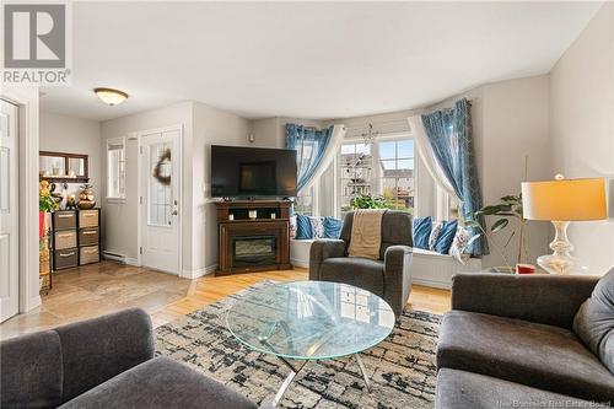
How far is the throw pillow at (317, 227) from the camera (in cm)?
452.7
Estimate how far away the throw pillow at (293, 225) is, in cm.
443.8
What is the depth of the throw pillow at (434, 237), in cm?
367.2
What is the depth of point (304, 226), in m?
4.492
